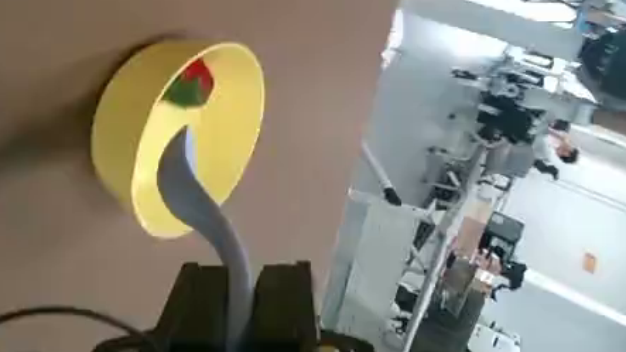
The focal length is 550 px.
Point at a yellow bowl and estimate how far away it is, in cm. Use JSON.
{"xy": [133, 126], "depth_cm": 27.0}
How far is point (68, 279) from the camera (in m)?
0.334
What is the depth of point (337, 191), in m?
0.723
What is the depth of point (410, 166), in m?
4.818
